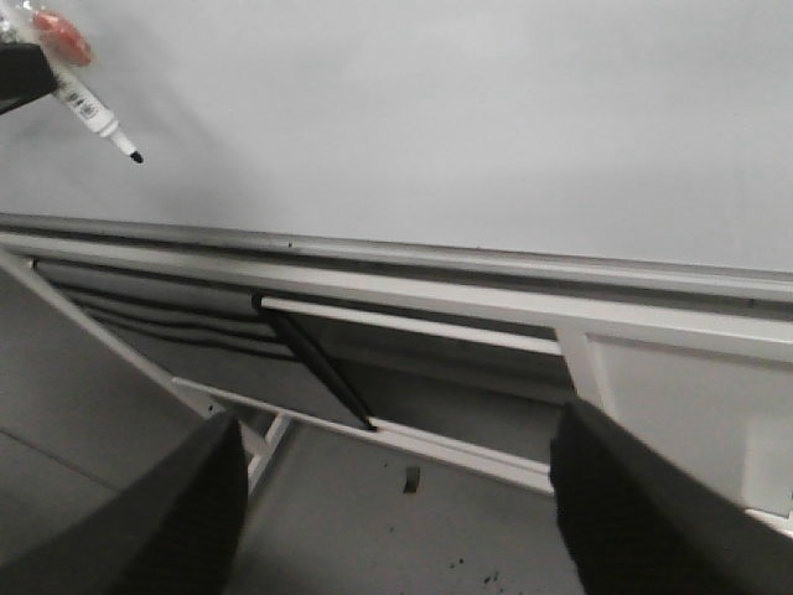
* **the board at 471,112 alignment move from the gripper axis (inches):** right: 1.4, then up: 1.8
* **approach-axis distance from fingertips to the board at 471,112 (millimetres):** 192
